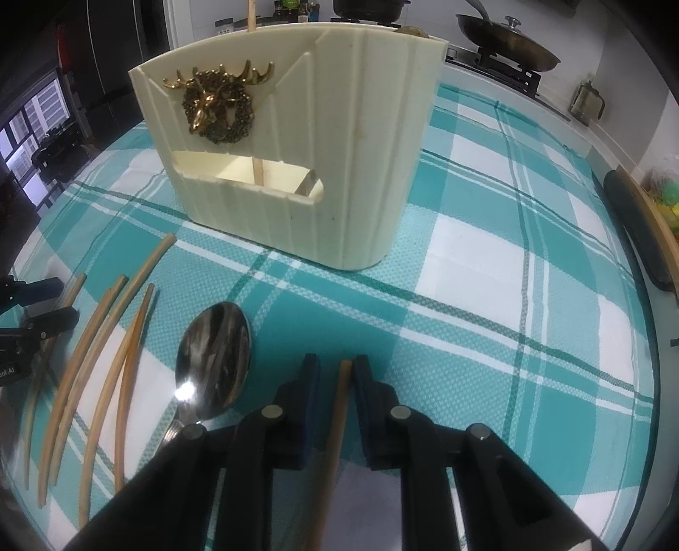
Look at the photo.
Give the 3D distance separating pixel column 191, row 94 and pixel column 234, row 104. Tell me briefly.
It comes to 25 millimeters.

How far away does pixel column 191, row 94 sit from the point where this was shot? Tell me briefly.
Pixel column 191, row 94 sits about 71 millimeters away.

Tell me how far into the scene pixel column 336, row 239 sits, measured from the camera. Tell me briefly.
The depth is 126 millimeters.

